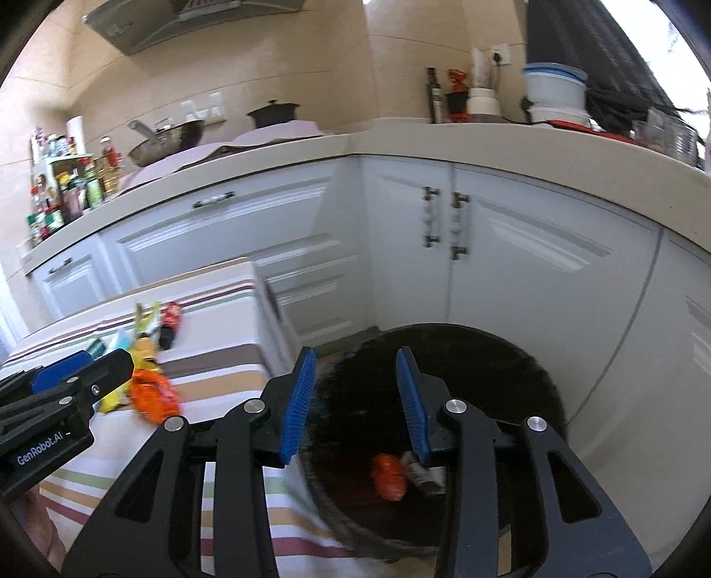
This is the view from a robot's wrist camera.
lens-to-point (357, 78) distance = 768 millimeters
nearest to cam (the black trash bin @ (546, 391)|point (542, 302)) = the black trash bin @ (546, 391)
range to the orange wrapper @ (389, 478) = 295 millimeters
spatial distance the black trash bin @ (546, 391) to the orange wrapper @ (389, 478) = 224 millimeters
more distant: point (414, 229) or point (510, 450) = point (414, 229)
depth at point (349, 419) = 317 millimeters
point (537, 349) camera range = 336 millimeters
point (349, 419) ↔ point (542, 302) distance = 300 millimeters
